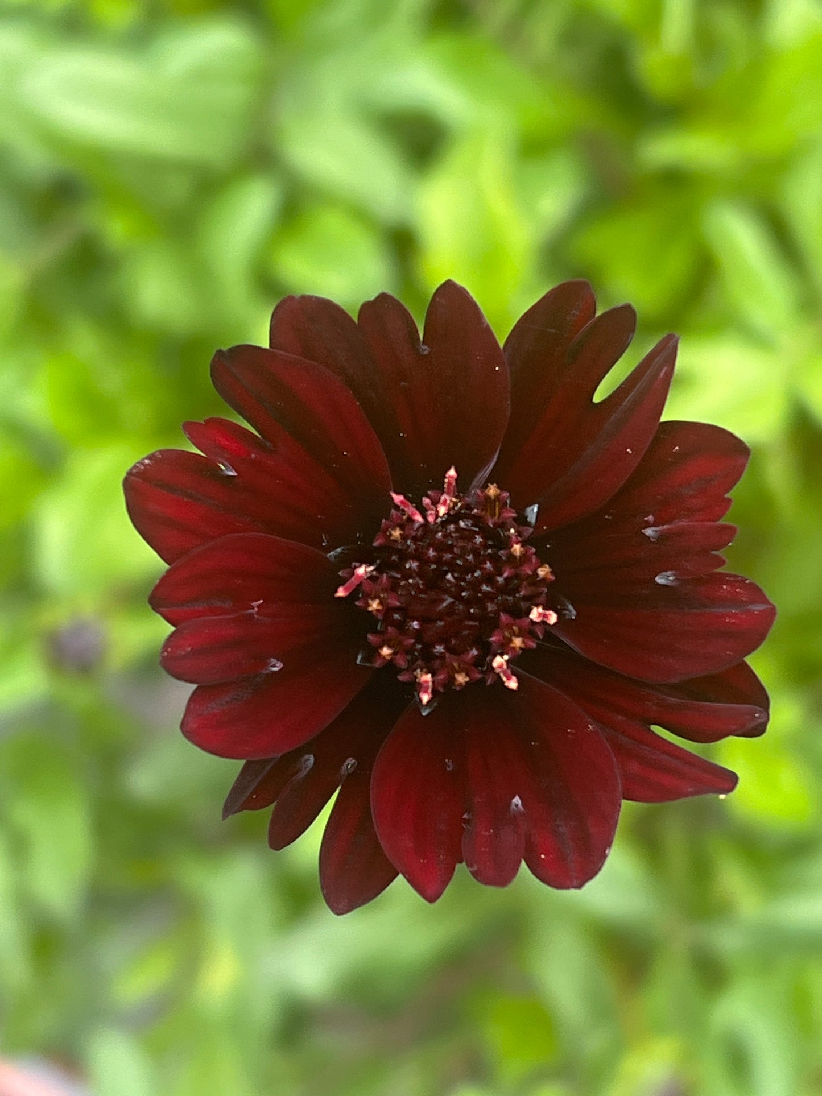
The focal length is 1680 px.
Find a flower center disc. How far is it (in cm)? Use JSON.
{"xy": [453, 591], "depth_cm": 12.6}
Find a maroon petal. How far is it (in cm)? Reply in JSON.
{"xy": [659, 703], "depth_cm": 11.4}
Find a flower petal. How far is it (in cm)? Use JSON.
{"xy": [496, 789], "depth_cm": 11.5}
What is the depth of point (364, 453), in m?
0.117
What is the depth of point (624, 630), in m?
0.115
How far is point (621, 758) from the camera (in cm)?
11.3
